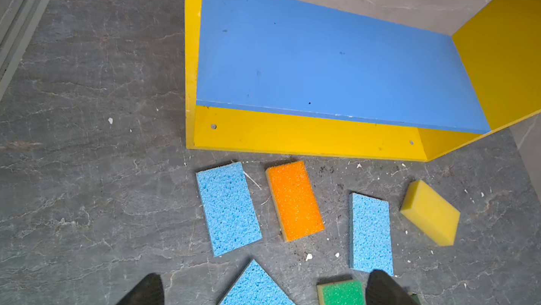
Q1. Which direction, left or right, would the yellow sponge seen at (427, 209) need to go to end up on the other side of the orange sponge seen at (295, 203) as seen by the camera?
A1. Left

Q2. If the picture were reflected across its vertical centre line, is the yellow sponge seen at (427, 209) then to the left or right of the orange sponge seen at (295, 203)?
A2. Left

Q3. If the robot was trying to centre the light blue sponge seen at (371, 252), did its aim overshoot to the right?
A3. No

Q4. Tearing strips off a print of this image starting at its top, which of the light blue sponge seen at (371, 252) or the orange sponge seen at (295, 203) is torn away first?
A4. The orange sponge

